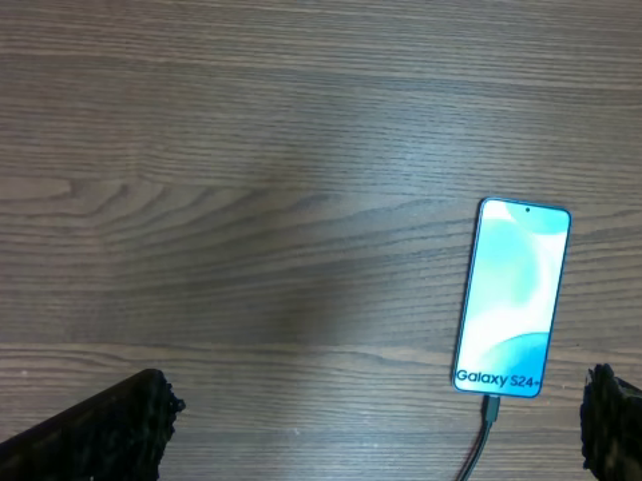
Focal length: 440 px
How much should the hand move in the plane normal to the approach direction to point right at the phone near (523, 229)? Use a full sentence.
Aligning the claw with the phone near (523, 229) in the gripper's frame takes 11.0 centimetres to the right and 7.0 centimetres down.
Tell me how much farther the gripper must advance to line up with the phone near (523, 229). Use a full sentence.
Depth-wise, along the approach, the phone near (523, 229) lies in front of the fingers by 24.2 centimetres.
